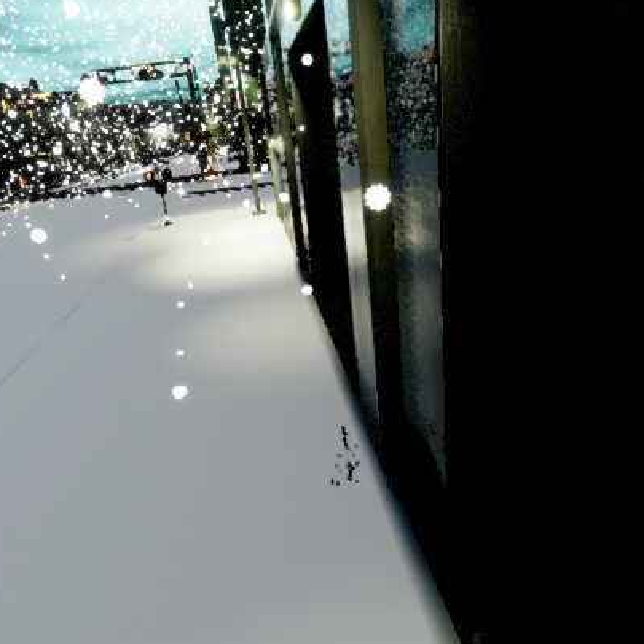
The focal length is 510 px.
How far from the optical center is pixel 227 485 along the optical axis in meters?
4.74

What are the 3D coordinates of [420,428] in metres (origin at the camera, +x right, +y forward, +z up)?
(0.76, 3.99, -0.83)

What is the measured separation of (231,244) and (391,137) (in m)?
12.4

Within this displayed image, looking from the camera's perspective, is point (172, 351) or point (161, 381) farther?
point (172, 351)

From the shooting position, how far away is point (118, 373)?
7.41 meters

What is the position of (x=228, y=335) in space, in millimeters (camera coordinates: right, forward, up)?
(-1548, 8384, -229)

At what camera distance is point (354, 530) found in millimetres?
4054

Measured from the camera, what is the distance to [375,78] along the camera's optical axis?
3.51m

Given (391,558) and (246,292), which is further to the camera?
(246,292)

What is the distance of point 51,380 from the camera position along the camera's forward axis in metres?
7.44

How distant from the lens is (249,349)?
771cm

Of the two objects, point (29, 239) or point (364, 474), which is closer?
point (364, 474)

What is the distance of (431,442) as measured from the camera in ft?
12.3

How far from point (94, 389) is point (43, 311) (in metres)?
6.09

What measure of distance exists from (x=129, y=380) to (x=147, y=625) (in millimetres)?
4210

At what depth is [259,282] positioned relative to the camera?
11163 mm

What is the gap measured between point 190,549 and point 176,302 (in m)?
7.11

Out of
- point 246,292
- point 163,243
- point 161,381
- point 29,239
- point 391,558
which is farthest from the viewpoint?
point 29,239

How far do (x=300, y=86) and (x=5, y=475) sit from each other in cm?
817

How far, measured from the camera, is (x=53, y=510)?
4654 millimetres

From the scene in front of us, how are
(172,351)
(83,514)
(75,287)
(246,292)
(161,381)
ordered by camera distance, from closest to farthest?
1. (83,514)
2. (161,381)
3. (172,351)
4. (246,292)
5. (75,287)

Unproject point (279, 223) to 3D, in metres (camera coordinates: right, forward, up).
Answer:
(-1.52, 18.06, 3.47)

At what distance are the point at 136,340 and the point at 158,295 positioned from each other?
104 inches
